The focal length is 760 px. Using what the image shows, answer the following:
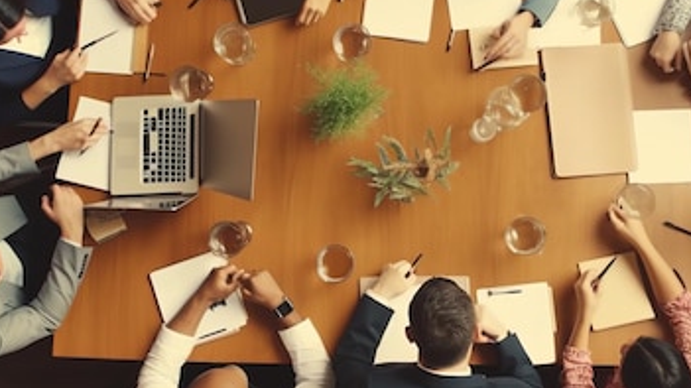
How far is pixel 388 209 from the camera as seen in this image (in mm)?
2056

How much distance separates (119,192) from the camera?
6.94 ft

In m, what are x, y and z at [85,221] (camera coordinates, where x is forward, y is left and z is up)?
(2.10, 0.69, -0.07)

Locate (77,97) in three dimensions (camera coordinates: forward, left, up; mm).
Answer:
(2158, 734, 268)

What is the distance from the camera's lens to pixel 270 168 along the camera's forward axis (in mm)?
2096

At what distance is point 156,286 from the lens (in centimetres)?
207

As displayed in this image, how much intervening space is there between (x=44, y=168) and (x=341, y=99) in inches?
36.3

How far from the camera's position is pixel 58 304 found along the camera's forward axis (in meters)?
2.06

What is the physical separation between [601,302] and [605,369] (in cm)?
63

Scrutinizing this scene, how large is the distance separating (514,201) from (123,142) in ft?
3.53

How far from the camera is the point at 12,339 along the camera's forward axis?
2098 millimetres

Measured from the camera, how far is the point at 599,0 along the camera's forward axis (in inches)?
83.2

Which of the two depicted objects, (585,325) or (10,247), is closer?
(585,325)

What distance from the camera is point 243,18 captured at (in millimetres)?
2163

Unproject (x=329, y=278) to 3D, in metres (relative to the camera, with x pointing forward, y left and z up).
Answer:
(2.05, 0.04, -0.22)

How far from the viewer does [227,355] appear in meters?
2.07

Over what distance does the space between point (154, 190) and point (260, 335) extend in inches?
19.1

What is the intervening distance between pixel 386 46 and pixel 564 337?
3.04 ft

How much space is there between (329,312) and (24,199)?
1.03 meters
